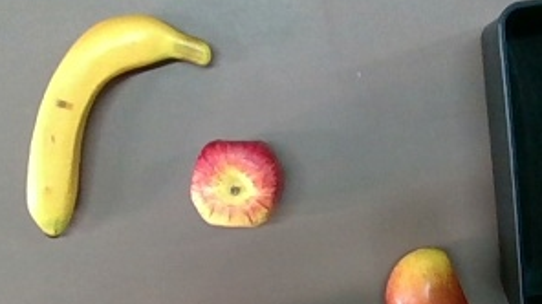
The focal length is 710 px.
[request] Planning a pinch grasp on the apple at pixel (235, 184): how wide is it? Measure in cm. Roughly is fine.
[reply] 6 cm
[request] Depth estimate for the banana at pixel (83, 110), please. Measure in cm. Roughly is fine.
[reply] 52 cm
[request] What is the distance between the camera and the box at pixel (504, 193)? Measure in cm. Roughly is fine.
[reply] 51 cm
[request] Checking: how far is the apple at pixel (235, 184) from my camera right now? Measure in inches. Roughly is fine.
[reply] 20 in
